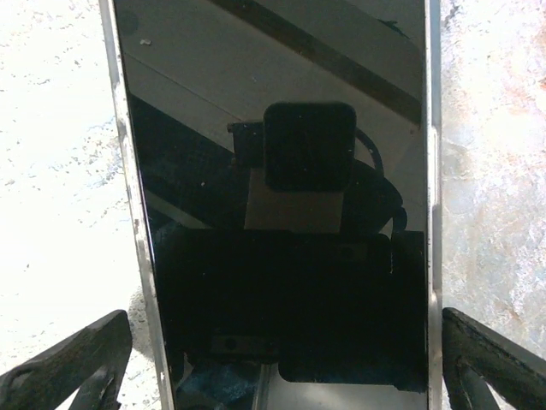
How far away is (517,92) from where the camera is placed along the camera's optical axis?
0.086 meters

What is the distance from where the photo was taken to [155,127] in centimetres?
7.9

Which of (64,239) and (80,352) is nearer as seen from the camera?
(80,352)

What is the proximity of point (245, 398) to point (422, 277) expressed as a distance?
5.6cm

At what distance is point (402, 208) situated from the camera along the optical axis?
0.080 metres

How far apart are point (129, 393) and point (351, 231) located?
84mm

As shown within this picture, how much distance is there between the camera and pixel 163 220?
0.083 m

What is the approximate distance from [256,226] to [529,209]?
0.075 meters

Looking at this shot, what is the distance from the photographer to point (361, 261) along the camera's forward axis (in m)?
0.082

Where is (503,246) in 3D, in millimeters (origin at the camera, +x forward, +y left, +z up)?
(92, -65, -12)

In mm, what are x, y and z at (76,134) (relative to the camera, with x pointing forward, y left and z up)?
(91, 54, 19)

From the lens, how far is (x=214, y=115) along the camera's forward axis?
0.078m

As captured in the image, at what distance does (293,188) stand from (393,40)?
0.131 feet

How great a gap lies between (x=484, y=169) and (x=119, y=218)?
102mm

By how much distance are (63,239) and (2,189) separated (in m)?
0.022

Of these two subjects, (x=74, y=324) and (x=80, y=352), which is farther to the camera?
(x=74, y=324)

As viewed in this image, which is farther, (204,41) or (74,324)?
(74,324)

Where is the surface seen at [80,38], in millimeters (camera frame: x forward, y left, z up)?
(88, 51, 44)

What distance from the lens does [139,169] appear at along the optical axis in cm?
8.1

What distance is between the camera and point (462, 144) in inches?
3.48

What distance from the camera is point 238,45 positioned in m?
0.076
